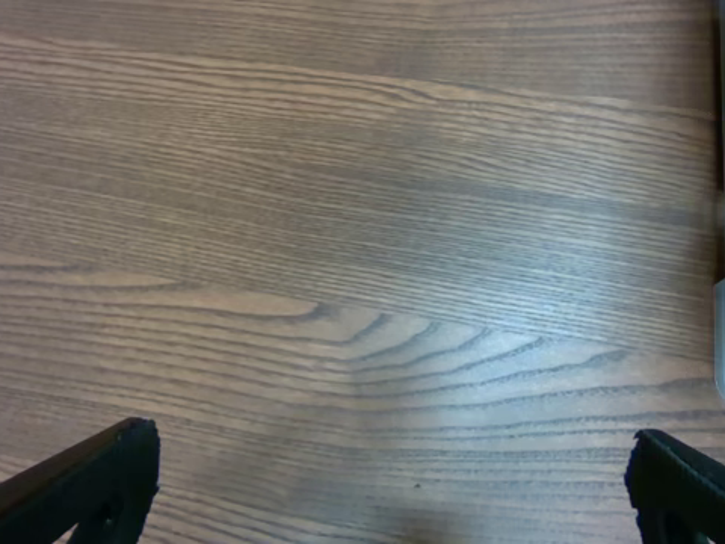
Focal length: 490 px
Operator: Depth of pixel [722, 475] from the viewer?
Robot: That's 6.8 cm.
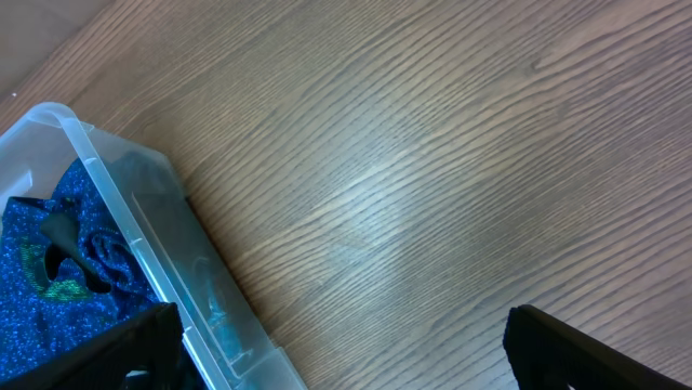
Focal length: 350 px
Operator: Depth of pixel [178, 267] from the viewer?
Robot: That's 31.0 cm.
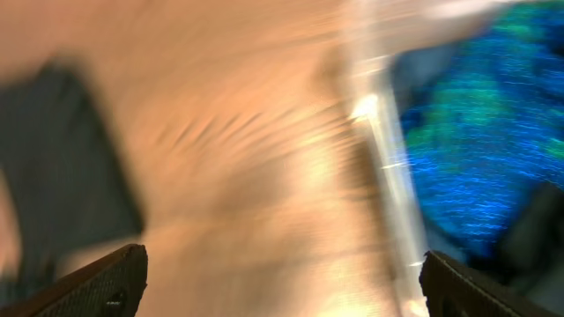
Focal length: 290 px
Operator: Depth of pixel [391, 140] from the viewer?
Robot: That's 36.6 cm.
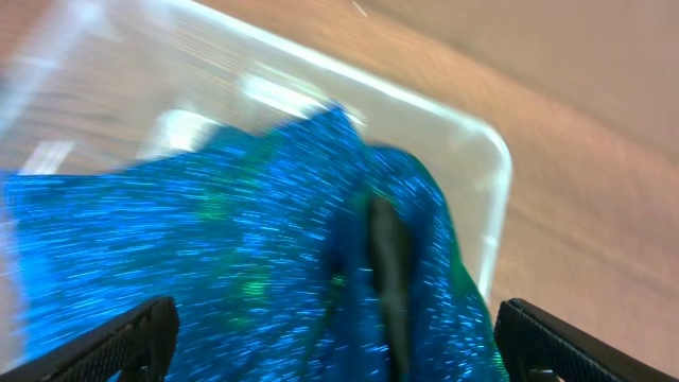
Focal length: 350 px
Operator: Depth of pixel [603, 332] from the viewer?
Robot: That's 33.6 cm.
